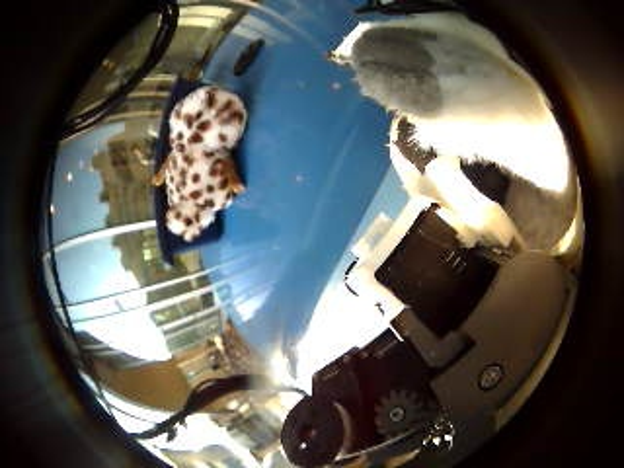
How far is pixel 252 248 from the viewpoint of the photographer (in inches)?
6.61

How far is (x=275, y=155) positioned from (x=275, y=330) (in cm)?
21.0

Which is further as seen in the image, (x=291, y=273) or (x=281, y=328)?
(x=281, y=328)

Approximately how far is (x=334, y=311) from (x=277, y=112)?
0.562 feet

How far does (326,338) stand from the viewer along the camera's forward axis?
11.6 cm

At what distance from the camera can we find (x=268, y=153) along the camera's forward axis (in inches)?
4.77

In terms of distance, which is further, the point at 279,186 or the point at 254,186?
the point at 254,186

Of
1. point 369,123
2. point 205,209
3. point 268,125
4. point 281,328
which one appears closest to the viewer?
point 369,123

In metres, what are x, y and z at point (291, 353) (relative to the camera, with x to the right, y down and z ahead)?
(-0.027, 0.170, 0.165)

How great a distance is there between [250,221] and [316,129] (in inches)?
4.62

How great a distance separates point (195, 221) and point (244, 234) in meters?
0.060

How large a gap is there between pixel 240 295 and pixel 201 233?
0.409 feet

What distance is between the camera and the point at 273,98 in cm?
10.5

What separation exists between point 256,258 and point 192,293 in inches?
117.18

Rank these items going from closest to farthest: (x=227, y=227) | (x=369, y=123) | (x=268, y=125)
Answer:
(x=369, y=123)
(x=268, y=125)
(x=227, y=227)

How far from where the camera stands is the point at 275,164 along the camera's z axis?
117 mm

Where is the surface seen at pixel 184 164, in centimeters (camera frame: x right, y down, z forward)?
(-12.6, -6.5, 11.1)

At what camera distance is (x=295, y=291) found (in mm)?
130

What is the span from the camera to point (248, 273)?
0.190 m

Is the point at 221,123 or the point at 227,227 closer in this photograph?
the point at 221,123

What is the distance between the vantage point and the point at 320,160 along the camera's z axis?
9.0 centimetres

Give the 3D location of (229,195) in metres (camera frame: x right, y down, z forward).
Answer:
(-0.098, -0.041, 0.161)

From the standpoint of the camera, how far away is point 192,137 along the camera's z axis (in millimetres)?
101
